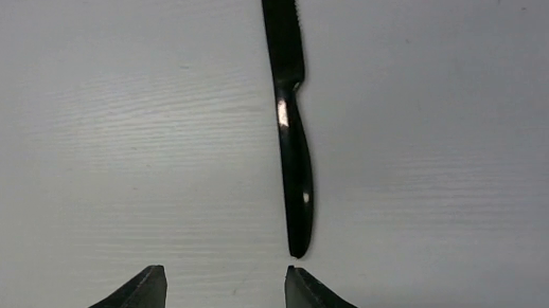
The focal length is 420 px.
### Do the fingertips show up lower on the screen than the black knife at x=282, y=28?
yes

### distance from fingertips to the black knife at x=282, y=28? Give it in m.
0.160

